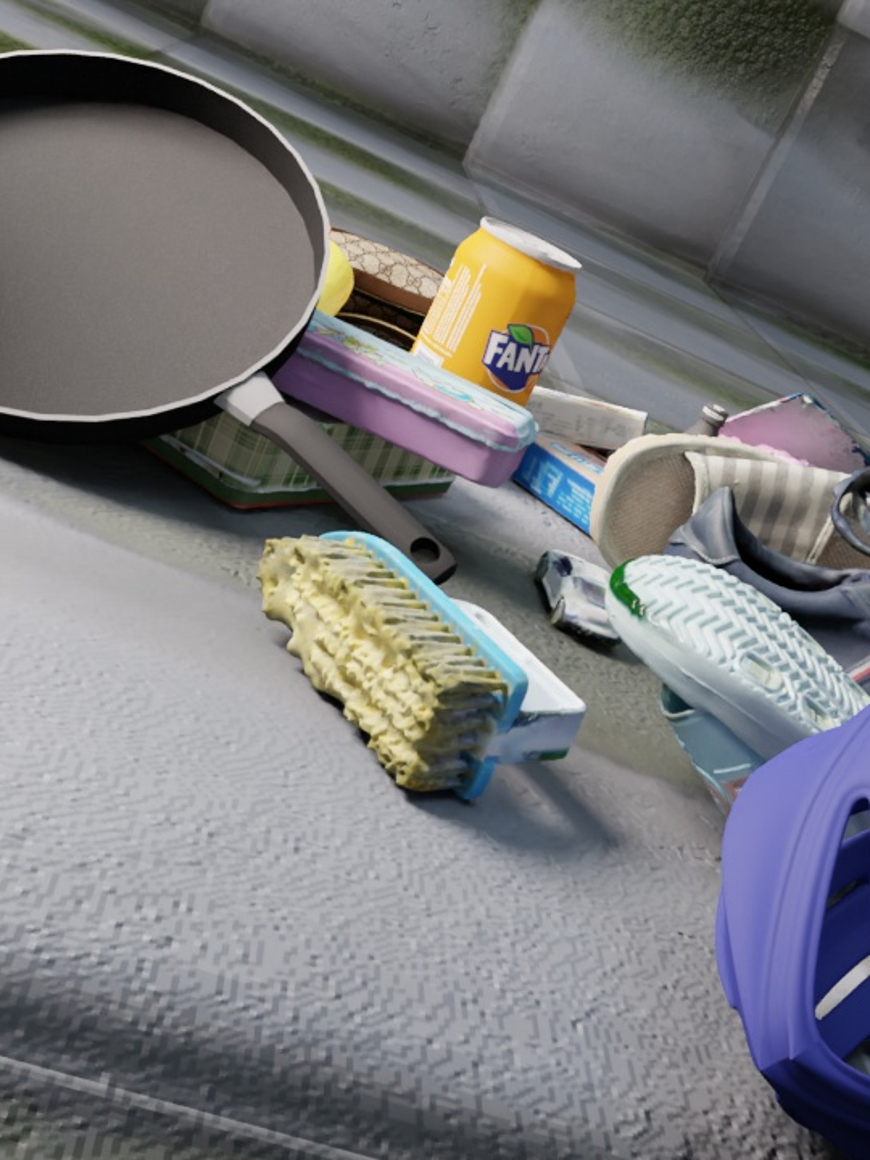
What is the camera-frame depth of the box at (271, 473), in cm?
78.5
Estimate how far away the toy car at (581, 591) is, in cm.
77.9
